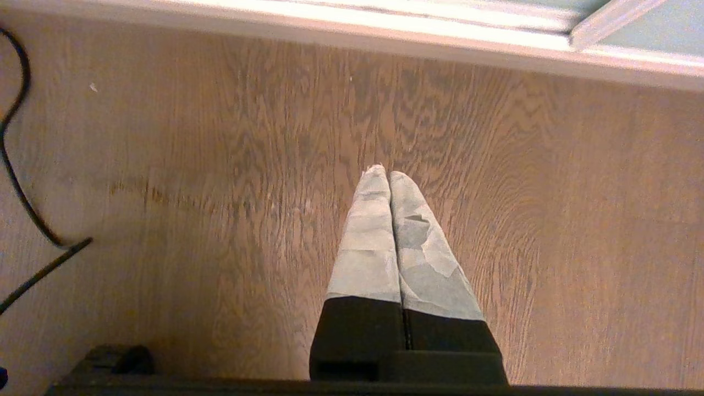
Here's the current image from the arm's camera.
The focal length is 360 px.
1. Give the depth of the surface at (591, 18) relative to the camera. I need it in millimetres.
442 millimetres
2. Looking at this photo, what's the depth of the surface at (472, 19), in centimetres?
48.9 centimetres
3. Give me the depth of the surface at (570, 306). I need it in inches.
23.2 inches
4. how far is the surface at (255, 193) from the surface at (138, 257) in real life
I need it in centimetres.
21.4 centimetres
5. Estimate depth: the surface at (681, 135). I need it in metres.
0.580 metres
